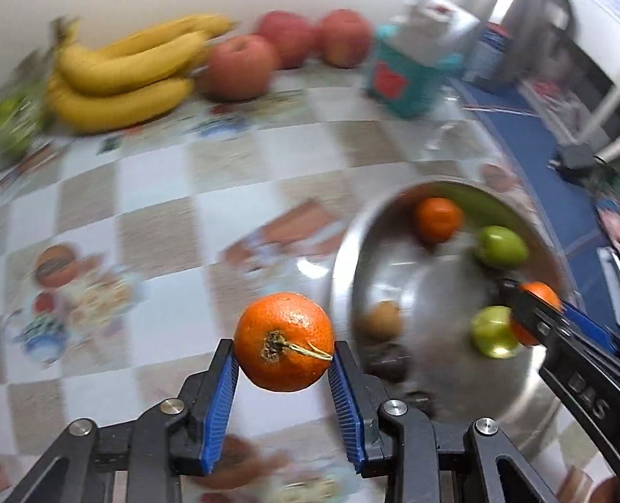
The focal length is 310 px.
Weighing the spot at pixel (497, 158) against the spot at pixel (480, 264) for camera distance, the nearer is the spot at pixel (480, 264).
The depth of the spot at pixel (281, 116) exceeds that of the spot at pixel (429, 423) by 221 millimetres.
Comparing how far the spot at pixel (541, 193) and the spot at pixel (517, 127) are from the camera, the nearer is the spot at pixel (541, 193).
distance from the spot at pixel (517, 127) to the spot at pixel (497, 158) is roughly 124 millimetres
